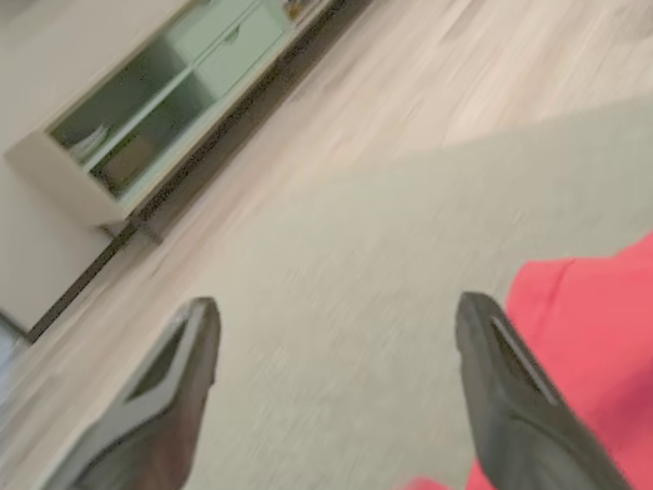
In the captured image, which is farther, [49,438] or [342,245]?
[49,438]

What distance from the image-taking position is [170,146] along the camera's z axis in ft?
6.958

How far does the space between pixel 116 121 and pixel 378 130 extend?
1.044 m

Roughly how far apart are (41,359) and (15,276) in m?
0.307

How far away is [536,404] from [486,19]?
1736mm

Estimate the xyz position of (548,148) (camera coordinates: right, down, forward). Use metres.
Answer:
(0.121, -0.053, 0.337)

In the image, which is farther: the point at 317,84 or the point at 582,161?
the point at 317,84

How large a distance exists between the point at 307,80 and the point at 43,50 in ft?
3.036

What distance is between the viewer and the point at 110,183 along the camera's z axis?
207.6cm

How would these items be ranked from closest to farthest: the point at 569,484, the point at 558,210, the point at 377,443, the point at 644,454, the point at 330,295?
the point at 569,484, the point at 644,454, the point at 377,443, the point at 558,210, the point at 330,295

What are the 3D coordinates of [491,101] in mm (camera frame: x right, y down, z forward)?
(341, -295, 1283)

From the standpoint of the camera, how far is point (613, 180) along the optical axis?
0.894 ft

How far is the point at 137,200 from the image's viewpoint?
6.450 ft

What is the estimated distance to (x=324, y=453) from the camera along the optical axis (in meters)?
0.255

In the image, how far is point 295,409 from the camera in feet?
0.953

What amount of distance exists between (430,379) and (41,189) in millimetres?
2090

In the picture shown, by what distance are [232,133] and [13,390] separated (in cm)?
122.4

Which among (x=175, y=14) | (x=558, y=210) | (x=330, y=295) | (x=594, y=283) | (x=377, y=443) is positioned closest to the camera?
(x=594, y=283)

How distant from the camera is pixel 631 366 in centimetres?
14.5

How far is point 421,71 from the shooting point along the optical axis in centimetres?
166.5

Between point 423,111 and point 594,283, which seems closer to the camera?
point 594,283

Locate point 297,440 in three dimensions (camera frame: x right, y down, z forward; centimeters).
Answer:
(-1.3, 8.7, 27.2)

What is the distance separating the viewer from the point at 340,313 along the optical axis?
328mm
